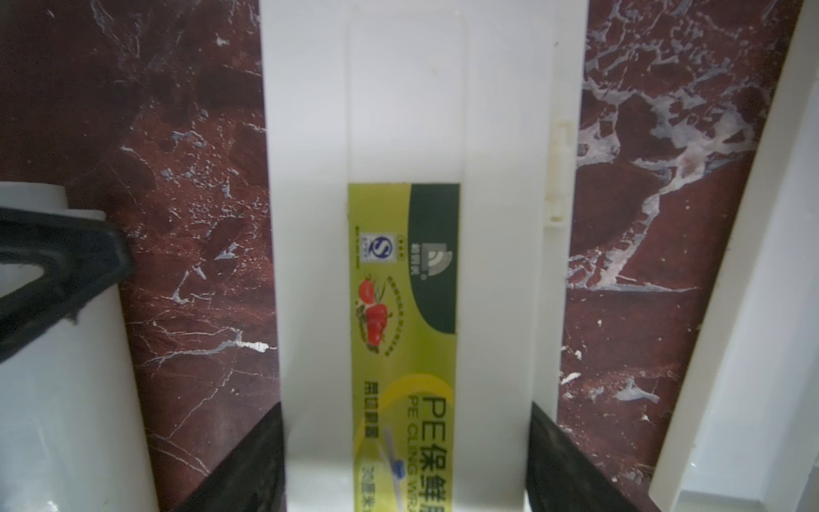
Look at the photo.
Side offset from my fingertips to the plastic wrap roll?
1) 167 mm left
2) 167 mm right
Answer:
1
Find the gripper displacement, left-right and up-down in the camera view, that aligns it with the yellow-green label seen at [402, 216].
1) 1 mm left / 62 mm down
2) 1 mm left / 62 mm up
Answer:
2
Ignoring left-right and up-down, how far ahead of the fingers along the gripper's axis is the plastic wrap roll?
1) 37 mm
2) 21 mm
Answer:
2
